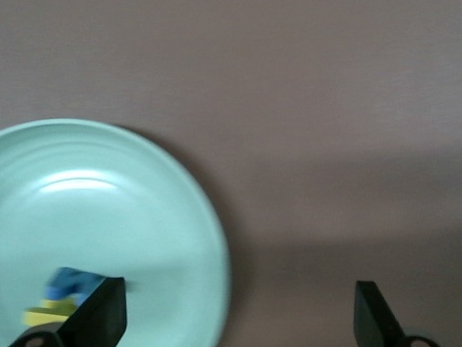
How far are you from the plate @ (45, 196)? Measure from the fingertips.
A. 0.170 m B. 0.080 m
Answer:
A
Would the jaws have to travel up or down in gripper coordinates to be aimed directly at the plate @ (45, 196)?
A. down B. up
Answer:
B
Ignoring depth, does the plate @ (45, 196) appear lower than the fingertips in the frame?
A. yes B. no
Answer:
B
